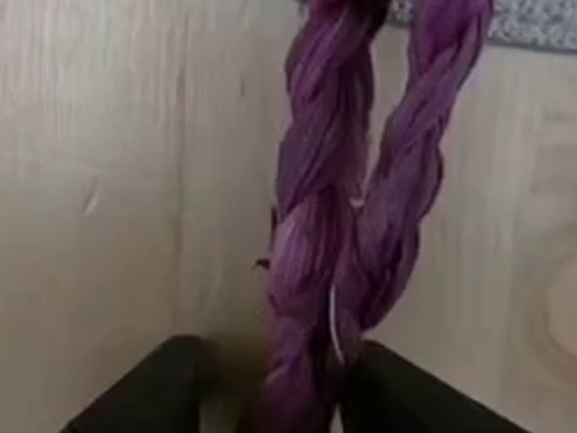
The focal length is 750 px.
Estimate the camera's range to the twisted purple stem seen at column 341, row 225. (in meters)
0.096 m
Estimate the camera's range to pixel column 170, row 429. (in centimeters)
7.2 cm
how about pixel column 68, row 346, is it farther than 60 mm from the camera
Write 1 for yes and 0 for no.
1
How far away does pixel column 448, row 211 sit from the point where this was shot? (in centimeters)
11.4 cm
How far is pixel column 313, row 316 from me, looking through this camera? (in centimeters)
9.6 cm
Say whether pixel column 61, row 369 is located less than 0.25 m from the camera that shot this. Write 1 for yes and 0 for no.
1
